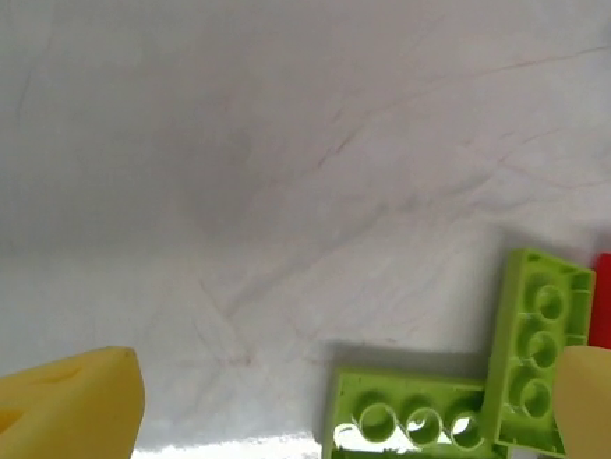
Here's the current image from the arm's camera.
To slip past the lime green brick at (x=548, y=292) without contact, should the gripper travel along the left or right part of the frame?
Left.
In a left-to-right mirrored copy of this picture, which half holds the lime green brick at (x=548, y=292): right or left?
Left.
